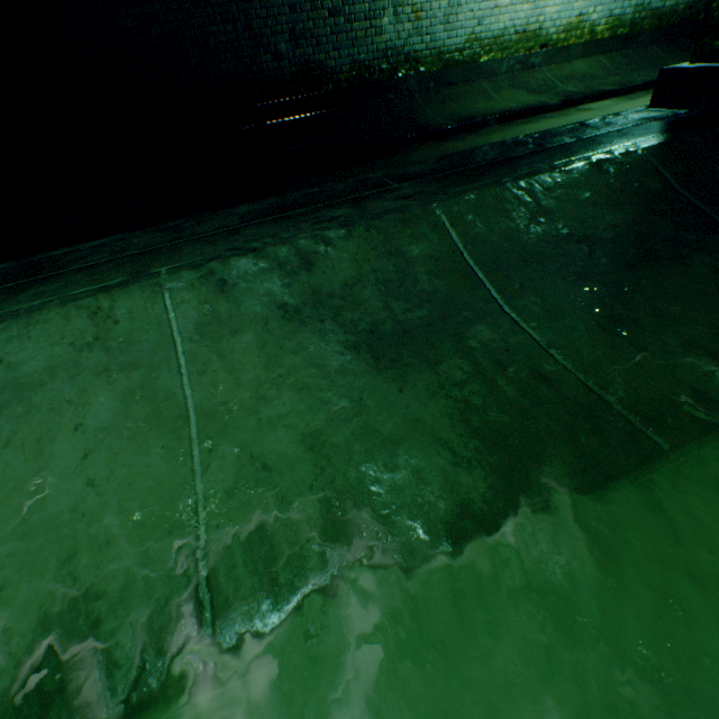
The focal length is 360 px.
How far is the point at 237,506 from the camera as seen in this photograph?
101cm

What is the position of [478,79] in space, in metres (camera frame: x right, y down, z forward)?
(2.05, -4.85, 6.22)

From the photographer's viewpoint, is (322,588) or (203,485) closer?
(322,588)

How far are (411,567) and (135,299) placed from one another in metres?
1.37

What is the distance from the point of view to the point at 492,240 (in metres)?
1.65

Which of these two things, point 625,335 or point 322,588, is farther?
point 625,335

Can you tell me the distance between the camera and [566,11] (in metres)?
6.20

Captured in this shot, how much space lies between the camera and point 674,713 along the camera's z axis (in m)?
0.70

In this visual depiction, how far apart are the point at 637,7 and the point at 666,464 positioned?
967 cm

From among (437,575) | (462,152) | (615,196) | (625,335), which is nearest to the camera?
(437,575)

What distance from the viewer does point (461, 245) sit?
5.33 ft

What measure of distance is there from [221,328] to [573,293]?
143 cm

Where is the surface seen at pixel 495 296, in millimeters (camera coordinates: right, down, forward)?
(568, -264, 1496)

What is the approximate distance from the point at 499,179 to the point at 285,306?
4.30 feet

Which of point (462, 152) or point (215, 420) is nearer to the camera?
point (215, 420)

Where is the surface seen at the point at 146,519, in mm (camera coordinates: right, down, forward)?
(-597, 449, 1009)

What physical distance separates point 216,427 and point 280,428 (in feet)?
0.71

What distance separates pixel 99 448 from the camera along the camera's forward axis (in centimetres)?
117

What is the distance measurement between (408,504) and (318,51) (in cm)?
665

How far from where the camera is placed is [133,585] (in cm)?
89

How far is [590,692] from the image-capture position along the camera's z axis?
2.43 feet

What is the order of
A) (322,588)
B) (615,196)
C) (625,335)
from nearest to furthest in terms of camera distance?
(322,588)
(625,335)
(615,196)

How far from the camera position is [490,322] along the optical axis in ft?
4.64
